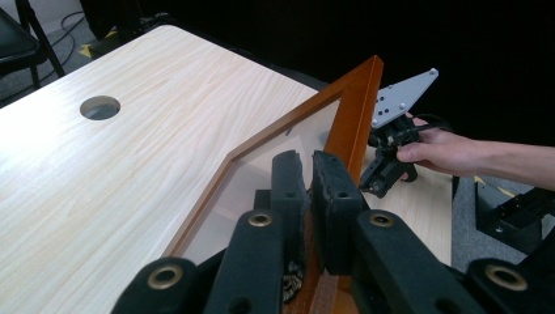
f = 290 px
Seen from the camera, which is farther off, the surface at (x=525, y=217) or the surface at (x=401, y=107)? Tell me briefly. the surface at (x=525, y=217)
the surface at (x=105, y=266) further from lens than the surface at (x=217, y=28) No.
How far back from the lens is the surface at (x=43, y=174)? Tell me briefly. Close to 31.7 centimeters.
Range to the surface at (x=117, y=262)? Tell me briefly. About 28.0 centimeters from the camera.
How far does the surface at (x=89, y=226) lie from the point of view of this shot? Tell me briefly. 29.4 centimeters from the camera.
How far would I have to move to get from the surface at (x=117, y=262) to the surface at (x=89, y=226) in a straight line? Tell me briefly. I'd say 5.1 centimeters.
